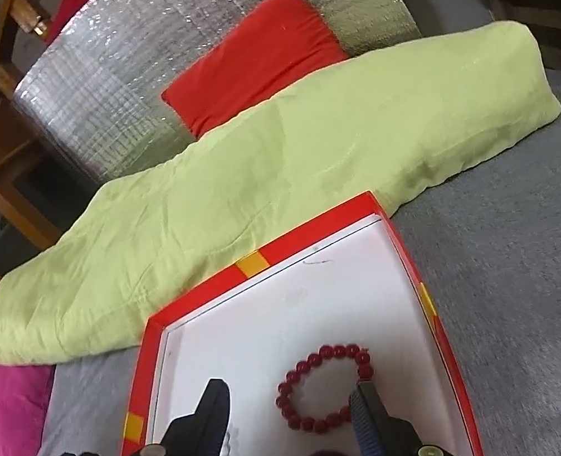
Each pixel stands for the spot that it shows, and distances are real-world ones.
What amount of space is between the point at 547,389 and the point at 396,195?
0.194 metres

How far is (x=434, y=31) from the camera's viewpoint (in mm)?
699

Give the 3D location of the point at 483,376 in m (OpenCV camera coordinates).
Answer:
(0.112, 0.075, 0.150)

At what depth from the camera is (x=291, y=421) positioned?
0.605 feet

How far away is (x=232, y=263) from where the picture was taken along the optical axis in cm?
31.6

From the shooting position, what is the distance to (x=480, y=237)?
0.221m

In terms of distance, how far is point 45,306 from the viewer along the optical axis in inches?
15.42

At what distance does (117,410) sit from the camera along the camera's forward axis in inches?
12.68

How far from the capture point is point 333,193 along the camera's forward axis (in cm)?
29.7

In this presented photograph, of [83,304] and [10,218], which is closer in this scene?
[83,304]

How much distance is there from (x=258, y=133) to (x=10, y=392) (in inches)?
22.98

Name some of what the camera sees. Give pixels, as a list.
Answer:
- red bead bracelet (327, 388)

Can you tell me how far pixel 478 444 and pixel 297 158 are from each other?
0.933ft

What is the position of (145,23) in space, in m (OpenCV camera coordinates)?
(-0.325, -0.527, 0.697)

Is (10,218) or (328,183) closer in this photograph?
(328,183)

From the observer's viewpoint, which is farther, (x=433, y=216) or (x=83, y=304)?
(x=83, y=304)

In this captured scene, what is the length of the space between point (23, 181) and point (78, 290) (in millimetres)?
656

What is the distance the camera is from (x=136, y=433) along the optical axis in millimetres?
246
